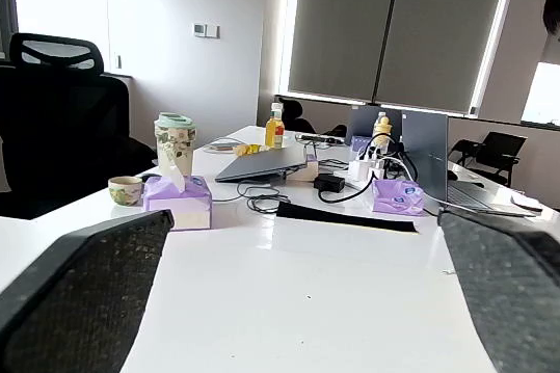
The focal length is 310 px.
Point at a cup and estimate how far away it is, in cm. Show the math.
Position in the image: (126, 189)
Edge pixels: (125, 177), (125, 205)
Size in pixels = 205 - 177 = 28 px
Real size ≈ 5.2 cm
Depth = focal length * real size / size in pixels = 310 * 5.2 / 28 = 57.6 cm
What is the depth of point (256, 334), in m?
0.31
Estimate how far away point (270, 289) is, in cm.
38.8
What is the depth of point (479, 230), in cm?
7.7
